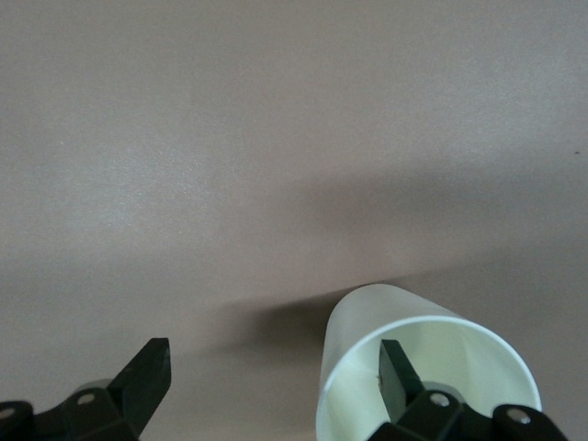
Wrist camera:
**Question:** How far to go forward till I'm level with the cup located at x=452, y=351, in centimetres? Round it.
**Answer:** approximately 3 cm

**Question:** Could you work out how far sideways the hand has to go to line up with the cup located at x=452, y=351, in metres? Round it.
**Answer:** 0.10 m to the right

